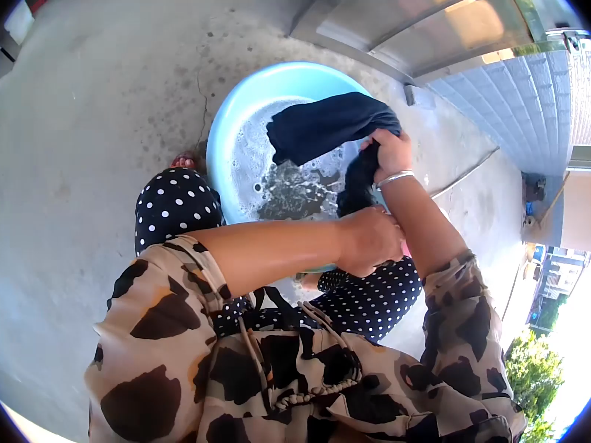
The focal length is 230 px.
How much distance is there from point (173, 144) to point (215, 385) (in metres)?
0.625

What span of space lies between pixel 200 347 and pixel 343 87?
665 millimetres

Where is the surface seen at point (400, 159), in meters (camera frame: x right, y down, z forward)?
(0.140, -0.083, 0.274)

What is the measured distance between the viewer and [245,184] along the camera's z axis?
0.612 m

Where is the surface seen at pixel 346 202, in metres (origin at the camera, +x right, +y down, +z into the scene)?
(0.079, -0.029, 0.348)

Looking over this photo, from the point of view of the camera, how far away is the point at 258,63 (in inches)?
25.00

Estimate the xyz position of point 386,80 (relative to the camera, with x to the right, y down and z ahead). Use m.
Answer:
(0.429, -0.658, 0.861)

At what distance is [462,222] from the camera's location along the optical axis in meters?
1.226

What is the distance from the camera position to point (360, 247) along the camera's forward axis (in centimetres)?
26.1

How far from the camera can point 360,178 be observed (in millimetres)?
331

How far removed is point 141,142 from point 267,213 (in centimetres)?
43.1

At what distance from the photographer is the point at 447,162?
3.565 feet

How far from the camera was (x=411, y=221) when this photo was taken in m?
0.280

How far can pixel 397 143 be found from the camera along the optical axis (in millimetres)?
274

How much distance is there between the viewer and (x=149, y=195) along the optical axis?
0.208 metres
